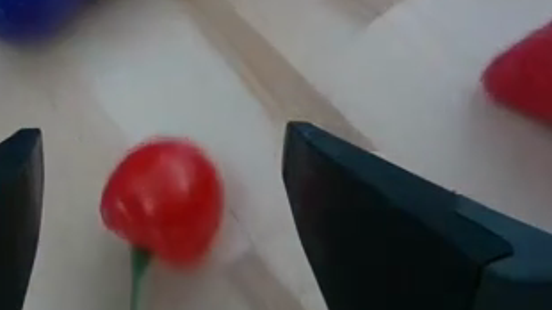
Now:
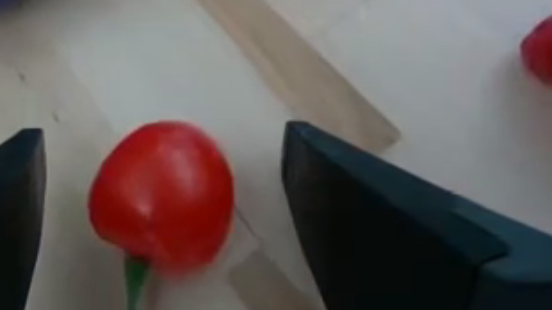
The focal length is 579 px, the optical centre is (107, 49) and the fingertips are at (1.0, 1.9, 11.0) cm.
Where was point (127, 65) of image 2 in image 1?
[142, 90]
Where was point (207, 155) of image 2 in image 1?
[204, 165]
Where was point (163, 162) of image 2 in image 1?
[164, 170]
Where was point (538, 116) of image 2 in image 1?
[495, 134]
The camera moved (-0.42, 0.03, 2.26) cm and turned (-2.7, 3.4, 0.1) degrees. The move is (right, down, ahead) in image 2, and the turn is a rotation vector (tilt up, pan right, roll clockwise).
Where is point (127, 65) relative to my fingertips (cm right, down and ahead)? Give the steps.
In image 1: (142, 90)
Lens distortion: small
Without the rotation = (142, 90) rotated by (2.7, -3.4, -0.1) degrees = (108, 63)
Disparity in x = 108 − 127 = -19 px
Pixels from centre = 108 − 107 = 1 px
Depth = (focal length × move right − pixels from centre × move ahead) ÷ disparity = (579 × (-0.42) − 1 × 2.26) ÷ (-19) = (-243.18 − 2.26) ÷ (-19) = -245.44 ÷ (-19) = 12.9 cm
Right of the camera = (x − centre x) × depth ÷ focal length = (127 − 107) × 12.9 ÷ 579 = 0.4 cm
Down from the camera = (y − centre y) × depth ÷ focal length = (65 − 49) × 12.9 ÷ 579 = 0.4 cm
From the fingertips = (right, down, depth) − fingertips = (0.4, 0.4, 12.9) − (1.0, 1.9, 11.0) = (-0.6, -1.5, 1.9) cm
Between the fingers? no
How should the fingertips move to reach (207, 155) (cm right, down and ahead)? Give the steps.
In image 1: (204, 165)
Lens distortion: small
Without the rotation = (204, 165) rotated by (2.7, -3.4, -0.1) degrees = (169, 136)
Disparity in x = 169 − 207 = -38 px
Pixels from centre = 169 − 107 = 62 px
Depth = (focal length × move right − pixels from centre × move ahead) ÷ disparity = (579 × (-0.42) − 62 × 2.26) ÷ (-38) = (-243.18 − 140.12) ÷ (-38) = -383.3 ÷ (-38) = 10.1 cm
Right of the camera = (x − centre x) × depth ÷ focal length = (207 − 107) × 10.1 ÷ 579 = 1.7 cm
Down from the camera = (y − centre y) × depth ÷ focal length = (155 − 49) × 10.1 ÷ 579 = 1.8 cm
From the fingertips = (right, down, depth) − fingertips = (1.7, 1.8, 10.1) − (1.0, 1.9, 11.0) = (0.7, -0.1, -0.9) cm
Between the fingers? yes
